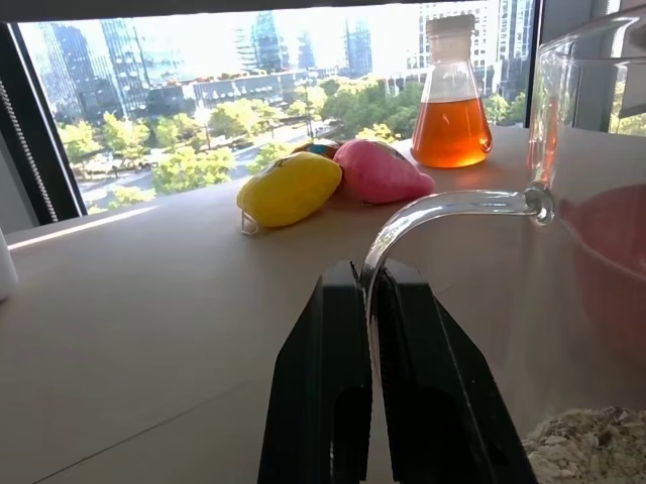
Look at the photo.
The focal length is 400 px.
Say the depth of point <137, 212>. I need it in inches.
roughly 18.5 inches
The oatmeal at <591, 444> and point <5, 96>: which is further from the camera?
point <5, 96>
Depth estimate for point <353, 285>, please. I need it in inches.
roughly 3.1 inches
Assess if point <221, 227> is at a larger distance from the camera than point <42, 187>. Return a boolean.
false
